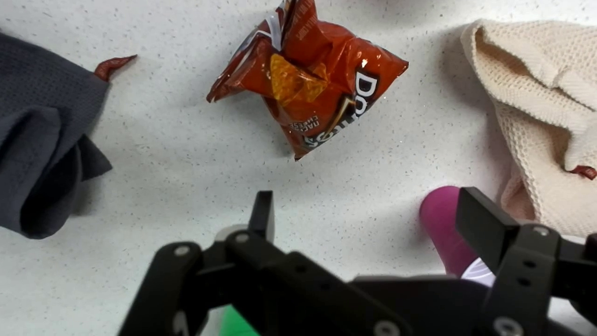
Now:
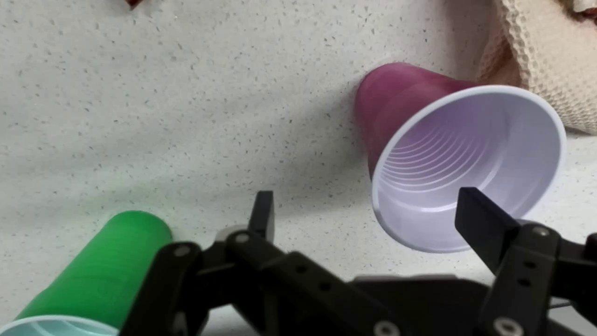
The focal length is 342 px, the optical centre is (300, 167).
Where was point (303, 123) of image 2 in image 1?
[383, 220]
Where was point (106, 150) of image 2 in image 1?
hidden
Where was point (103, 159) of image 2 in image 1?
hidden
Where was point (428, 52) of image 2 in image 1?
[470, 179]
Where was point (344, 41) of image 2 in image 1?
[417, 173]
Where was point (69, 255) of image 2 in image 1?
hidden
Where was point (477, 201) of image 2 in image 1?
on the gripper
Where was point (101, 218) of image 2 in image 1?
hidden
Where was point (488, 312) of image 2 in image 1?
on the gripper
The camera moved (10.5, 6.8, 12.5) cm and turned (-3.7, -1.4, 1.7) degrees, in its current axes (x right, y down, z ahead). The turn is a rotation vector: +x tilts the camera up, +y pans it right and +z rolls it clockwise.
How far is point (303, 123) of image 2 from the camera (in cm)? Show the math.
Match in image 1: (383, 220)
Lens distortion: small
With the camera's turn undone = (383, 220) rotated by (3.7, 1.4, -1.7) degrees = (392, 195)
Disparity in x = 392 - 303 = 89 px
Pixels from centre = 392 - 300 = 92 px
Depth = (focal length * move right - pixels from centre * move ahead) / disparity = (342 * 10.5 - 92 * 12.5) / 89 = (3591 - 1150) / 89 = 2441 / 89 = 27.4 cm
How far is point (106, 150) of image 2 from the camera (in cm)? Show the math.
Match in image 1: hidden, so can't triangulate
Estimated depth ~ 27.4 cm
